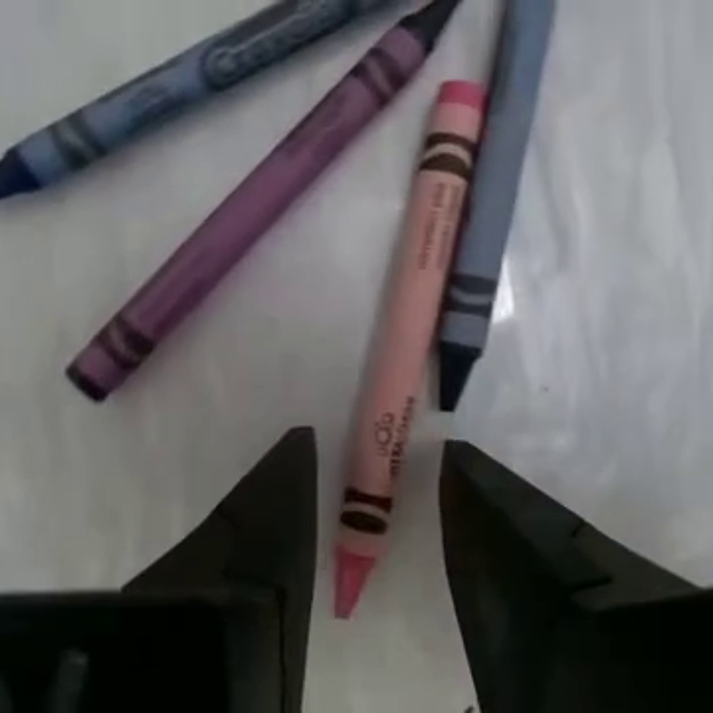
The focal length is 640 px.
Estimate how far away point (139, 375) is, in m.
0.106
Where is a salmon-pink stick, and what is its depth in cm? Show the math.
Pixel: (444, 171)
Opposite edges: (338, 616), (465, 82)
Span in the image = √((465 - 338)² + (616 - 82)²) = 549 px
True span ≈ 9.1 cm
Distance = focal length × true span / span in the image = 640 × 9.1 / 549 = 10.6 cm
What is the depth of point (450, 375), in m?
0.106
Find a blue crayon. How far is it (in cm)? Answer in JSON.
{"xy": [264, 38], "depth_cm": 10.4}
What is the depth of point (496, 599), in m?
0.077
